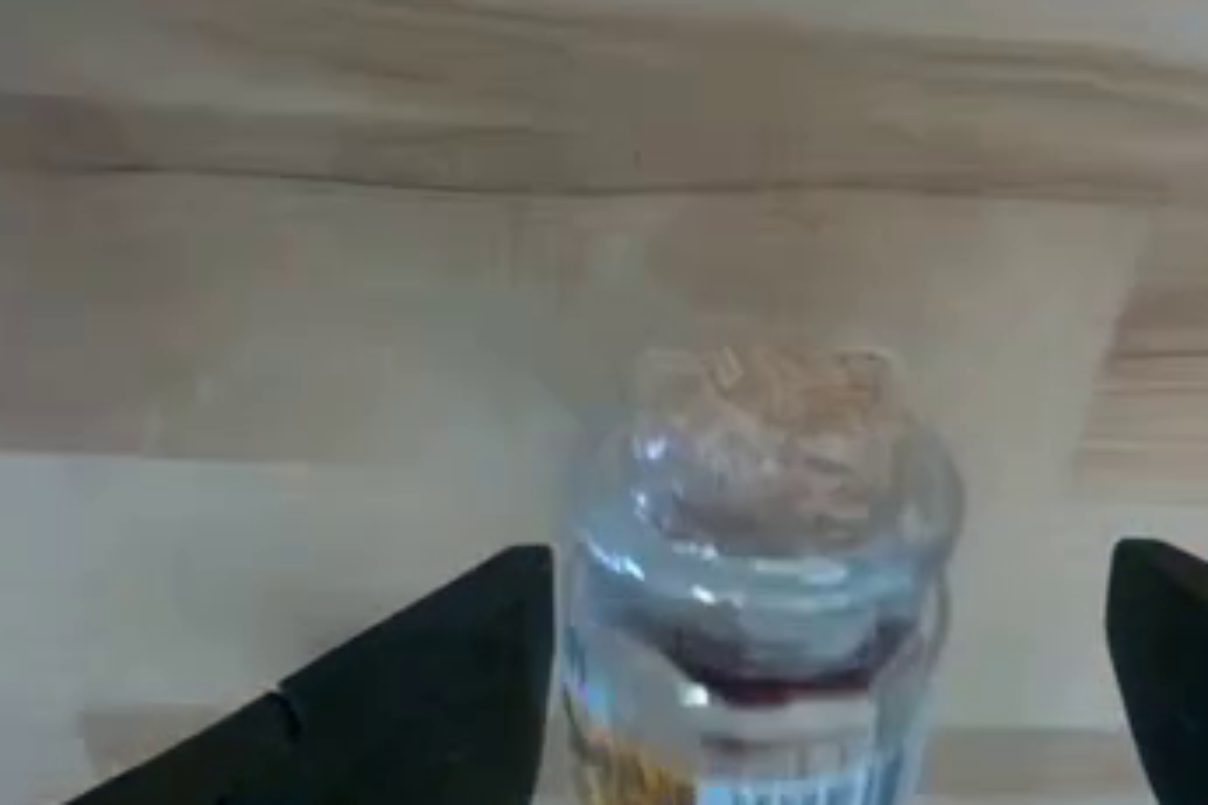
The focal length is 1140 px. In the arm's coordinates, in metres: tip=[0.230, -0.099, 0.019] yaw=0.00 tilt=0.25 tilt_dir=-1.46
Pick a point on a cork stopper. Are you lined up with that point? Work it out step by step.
Cork stopper: at (779, 432)
Spot straight below the gripper: (859, 600)
Error right in the picture: about -0.008 m
Error up in the picture: about 0.016 m
Picture right, in the arm's axes = (cos(yaw), sin(yaw)) = (cos(0.00), sin(0.00)) = (1.000, 0.000)
Picture up, in the arm's axes = (-sin(yaw), cos(yaw)) = (0.000, 1.000)
Move = error right * picture right + error up * picture up = -0.008 * (1.000, 0.000) + 0.016 * (0.000, 1.000) = (-0.008, 0.016) m
New position = tip + move = (0.230, -0.099) + (-0.008, 0.016) = (0.222, -0.083) m
Length of the move = sqrt((-0.008)^2 + 0.016^2) = 0.018 m
Lined up (within 0.02 m)? 0.018 < 0.02, so yes
